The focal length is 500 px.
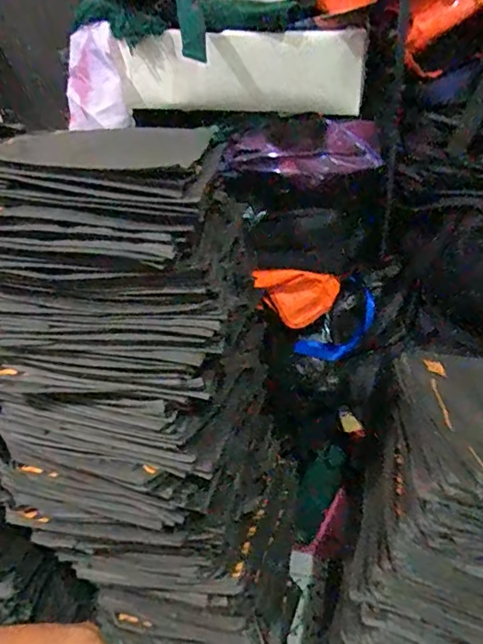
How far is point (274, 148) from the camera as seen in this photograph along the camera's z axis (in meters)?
0.80

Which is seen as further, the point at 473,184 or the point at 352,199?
the point at 352,199

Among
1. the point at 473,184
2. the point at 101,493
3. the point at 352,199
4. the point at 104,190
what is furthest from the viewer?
the point at 352,199

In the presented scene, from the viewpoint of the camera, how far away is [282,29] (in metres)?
0.72

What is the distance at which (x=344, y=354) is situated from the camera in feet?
3.12

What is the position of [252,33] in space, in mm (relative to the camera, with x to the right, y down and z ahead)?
(16, -408, 712)

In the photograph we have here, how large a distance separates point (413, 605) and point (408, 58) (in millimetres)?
766

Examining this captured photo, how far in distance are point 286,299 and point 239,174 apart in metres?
0.22

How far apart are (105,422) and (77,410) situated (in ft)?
0.13

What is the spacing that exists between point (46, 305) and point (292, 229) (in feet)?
1.40

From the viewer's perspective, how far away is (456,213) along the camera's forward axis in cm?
76.8

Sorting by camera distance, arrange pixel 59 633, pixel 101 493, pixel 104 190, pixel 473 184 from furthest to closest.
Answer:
pixel 473 184 > pixel 101 493 > pixel 104 190 > pixel 59 633

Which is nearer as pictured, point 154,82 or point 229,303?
point 229,303

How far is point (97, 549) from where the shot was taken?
739mm

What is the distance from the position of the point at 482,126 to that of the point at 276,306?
40.5 cm

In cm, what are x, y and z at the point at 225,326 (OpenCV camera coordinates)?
(-1.8, 0.5, 55.7)

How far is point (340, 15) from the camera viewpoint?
2.317ft

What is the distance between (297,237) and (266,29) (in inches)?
12.20

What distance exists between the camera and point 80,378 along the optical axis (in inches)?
23.65

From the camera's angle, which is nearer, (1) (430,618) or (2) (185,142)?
(1) (430,618)

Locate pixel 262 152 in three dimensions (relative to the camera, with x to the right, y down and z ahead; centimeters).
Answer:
(3.3, -26.9, 80.0)

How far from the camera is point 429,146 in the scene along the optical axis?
29.47 inches

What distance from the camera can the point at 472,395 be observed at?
0.86 metres
